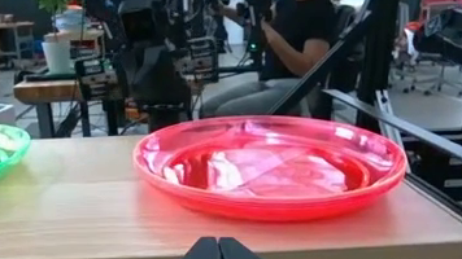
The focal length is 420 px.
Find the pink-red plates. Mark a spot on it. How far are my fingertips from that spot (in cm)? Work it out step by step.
Where the fingertips would meet: at (222, 256), depth ≈ 11.0 cm
Pink-red plates: at (269, 168), depth ≈ 27.2 cm
Ahead = object depth - fingertip depth = 27.2 - 11.0 = 16.2 cm
Right of the fingertips ≈ 4.5 cm
Down from the fingertips ≈ -2.8 cm
Straight-line distance = sqrt(ahead^2 + right^2 + down^2) = sqrt(16.2^2 + 4.5^2 + (-2.8)^2) = 17.0 cm
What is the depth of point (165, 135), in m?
0.306
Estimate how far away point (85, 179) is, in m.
0.284
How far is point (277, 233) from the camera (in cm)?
20.4
